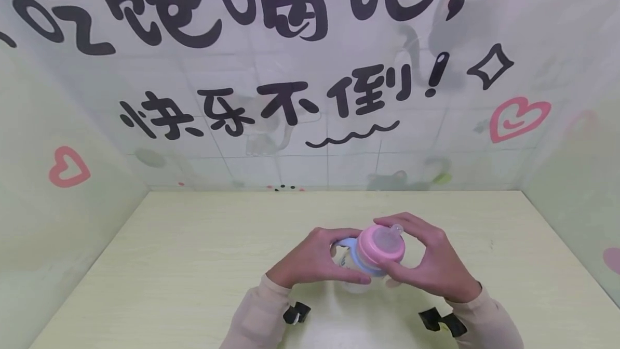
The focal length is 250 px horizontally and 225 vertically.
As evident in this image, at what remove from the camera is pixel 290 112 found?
1.610ft

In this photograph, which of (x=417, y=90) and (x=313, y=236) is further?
(x=417, y=90)

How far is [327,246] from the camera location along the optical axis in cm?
35.7

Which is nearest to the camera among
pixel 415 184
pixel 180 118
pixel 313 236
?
pixel 313 236

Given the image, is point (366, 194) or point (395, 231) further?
point (366, 194)

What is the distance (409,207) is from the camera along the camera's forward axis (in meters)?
0.61

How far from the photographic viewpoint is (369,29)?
373 millimetres

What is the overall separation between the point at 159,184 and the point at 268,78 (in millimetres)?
447

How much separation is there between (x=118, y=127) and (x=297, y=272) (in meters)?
0.49

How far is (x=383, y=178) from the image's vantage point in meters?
0.63

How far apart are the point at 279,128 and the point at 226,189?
0.27 meters

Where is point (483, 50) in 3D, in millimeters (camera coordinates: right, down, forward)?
(287, -226, 395)

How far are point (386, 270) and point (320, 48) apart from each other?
14.70 inches

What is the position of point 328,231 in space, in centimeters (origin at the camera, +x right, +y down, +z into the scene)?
(2.7, 9.4, 36.6)

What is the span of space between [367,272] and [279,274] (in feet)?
0.41

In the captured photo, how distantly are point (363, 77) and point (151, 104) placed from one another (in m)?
0.40

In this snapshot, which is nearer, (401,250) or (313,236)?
(401,250)

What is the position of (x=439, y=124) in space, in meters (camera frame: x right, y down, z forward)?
(0.270, -0.115, 0.502)

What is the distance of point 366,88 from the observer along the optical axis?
444 millimetres

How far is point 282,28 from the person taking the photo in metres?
0.38

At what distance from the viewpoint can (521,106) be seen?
1.516 feet

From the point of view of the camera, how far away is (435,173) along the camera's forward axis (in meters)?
0.60

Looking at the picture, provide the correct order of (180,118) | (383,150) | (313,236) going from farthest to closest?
1. (383,150)
2. (180,118)
3. (313,236)
